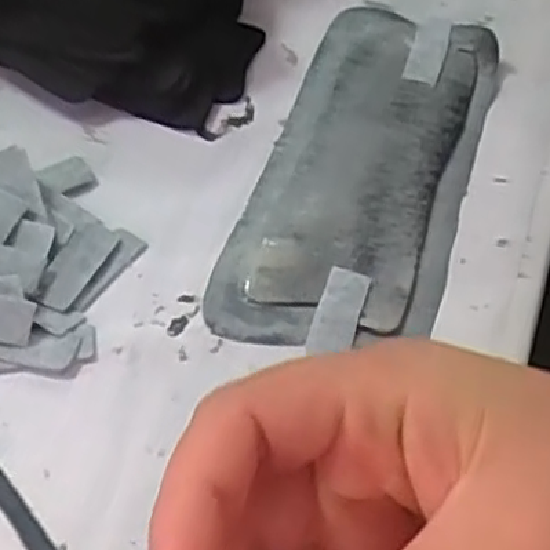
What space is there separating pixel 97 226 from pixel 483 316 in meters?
0.18

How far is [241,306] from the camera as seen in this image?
38.3 cm

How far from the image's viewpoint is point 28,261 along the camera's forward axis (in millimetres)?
381

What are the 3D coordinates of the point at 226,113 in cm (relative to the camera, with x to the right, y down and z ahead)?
(-2.6, -8.7, 46.6)

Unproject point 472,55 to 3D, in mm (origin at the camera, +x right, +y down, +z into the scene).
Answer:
(111, -123, 488)

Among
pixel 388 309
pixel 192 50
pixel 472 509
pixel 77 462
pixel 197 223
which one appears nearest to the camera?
pixel 472 509

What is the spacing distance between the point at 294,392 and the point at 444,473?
1.41 inches

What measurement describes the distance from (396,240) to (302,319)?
62 mm

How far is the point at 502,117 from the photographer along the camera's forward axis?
46.5cm

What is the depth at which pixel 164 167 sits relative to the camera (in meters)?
0.44

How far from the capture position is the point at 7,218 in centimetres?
39.1

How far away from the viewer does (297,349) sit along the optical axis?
37.1 centimetres

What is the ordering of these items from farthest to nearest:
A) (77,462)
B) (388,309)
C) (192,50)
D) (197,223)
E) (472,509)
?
(192,50)
(197,223)
(388,309)
(77,462)
(472,509)

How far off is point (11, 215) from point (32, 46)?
0.11 m

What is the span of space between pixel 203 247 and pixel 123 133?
0.09m

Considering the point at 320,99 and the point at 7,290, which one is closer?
the point at 7,290

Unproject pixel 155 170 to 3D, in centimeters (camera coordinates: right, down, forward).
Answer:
(-6.1, -5.3, 44.0)

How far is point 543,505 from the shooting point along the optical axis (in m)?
0.17

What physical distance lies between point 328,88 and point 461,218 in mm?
110

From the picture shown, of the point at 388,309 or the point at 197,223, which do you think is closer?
the point at 388,309

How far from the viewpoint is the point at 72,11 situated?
44.5 centimetres

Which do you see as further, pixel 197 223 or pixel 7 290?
pixel 197 223

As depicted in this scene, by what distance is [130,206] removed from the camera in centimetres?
42.0
